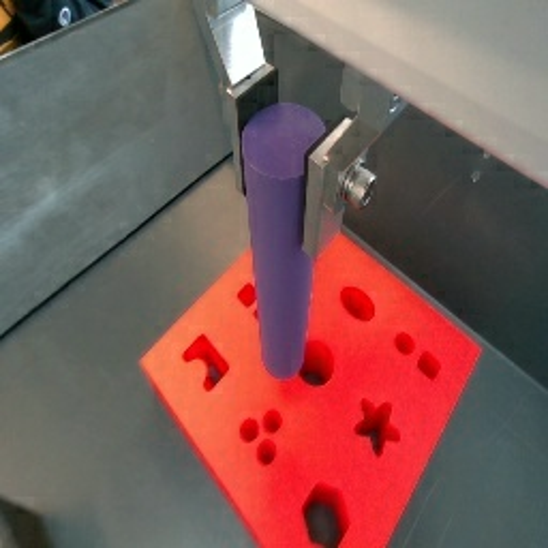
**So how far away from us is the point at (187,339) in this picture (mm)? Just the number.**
320

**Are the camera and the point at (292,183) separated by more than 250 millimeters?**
no

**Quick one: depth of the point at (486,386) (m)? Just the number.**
0.342

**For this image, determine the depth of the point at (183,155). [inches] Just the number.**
19.0

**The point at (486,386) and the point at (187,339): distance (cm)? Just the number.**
30.7

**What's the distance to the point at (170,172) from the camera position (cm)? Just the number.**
47.2

